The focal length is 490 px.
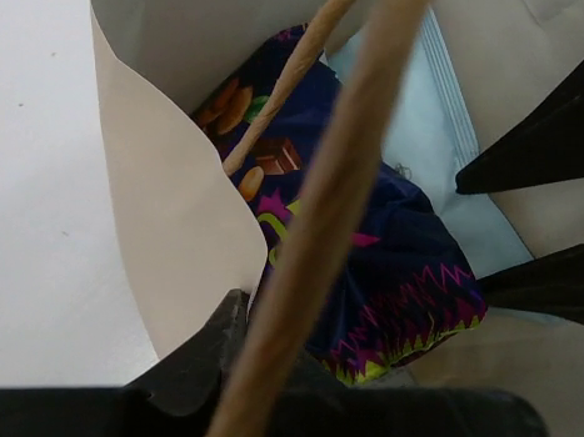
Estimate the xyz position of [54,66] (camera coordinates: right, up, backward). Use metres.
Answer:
(-0.226, 0.144, -0.457)

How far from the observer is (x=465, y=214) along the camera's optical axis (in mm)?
277

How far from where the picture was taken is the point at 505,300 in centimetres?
19.3

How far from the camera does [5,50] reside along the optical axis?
45.9 centimetres

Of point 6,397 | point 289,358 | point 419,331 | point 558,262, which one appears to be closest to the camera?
point 6,397

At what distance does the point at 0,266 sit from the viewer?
42.2cm

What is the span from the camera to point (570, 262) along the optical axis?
16.3 cm

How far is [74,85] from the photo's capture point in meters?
0.454

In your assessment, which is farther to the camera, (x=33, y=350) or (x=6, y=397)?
(x=33, y=350)

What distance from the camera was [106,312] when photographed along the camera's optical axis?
41.7 cm

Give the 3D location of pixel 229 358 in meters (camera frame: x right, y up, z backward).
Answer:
(-0.011, -0.025, -0.086)

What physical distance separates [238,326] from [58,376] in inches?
14.74

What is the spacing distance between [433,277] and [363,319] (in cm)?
3.5

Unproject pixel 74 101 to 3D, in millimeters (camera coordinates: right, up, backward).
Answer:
(-204, 109, -451)

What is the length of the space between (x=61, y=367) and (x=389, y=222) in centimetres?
33.0

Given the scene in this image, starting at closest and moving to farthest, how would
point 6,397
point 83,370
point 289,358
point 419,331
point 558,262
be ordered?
point 6,397, point 289,358, point 558,262, point 419,331, point 83,370

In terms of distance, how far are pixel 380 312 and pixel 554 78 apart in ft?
0.543

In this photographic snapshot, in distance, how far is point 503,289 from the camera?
0.192m

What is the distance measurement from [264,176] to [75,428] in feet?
0.743

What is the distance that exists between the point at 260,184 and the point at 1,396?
0.733 feet

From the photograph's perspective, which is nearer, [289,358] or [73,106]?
[289,358]

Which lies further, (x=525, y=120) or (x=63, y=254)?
(x=63, y=254)

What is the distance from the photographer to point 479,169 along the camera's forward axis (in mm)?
205
